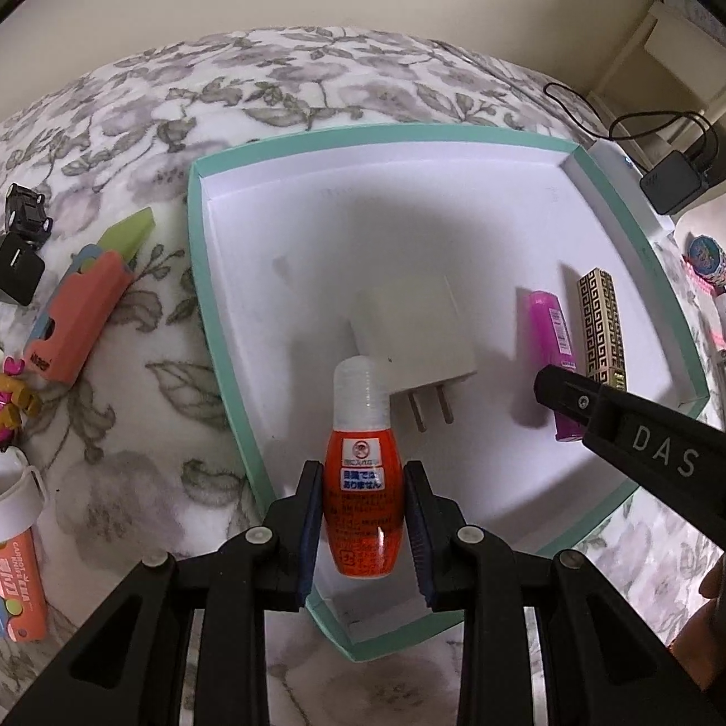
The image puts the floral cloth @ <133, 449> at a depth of 12.5 centimetres.
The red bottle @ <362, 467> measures 2.4 centimetres across.
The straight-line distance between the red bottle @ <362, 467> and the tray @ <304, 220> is 12.5 centimetres.
